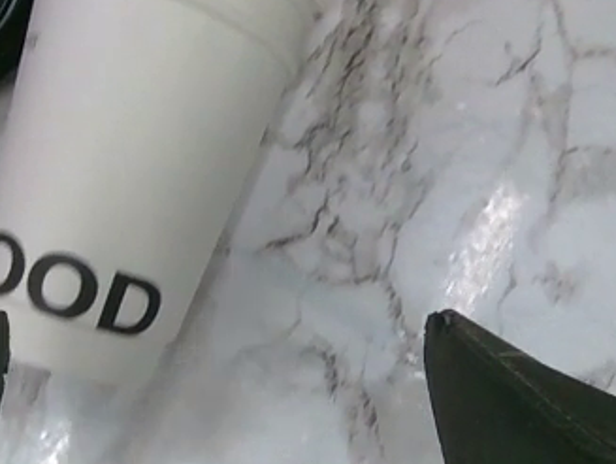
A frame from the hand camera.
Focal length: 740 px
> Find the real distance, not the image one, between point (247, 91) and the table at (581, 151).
I get 16 cm.
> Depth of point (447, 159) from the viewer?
29 cm from the camera.
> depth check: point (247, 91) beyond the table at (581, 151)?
No
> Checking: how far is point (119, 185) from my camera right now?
20 cm or so.
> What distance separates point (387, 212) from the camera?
It's roughly 29 cm from the lens.
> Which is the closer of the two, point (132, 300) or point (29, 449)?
Looks like point (132, 300).
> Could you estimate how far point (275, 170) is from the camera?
Approximately 28 cm.
